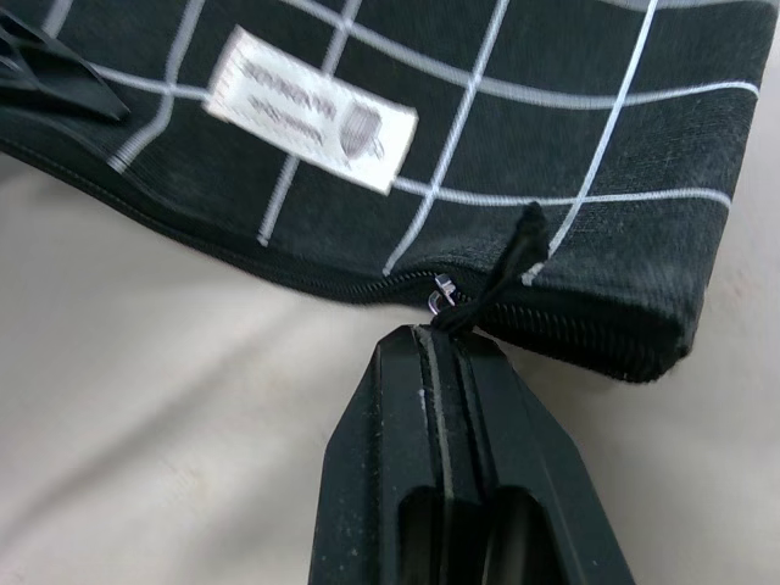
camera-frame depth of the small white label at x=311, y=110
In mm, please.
Looks like 121 mm.
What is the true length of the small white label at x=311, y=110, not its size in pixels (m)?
About 0.052 m, I think.
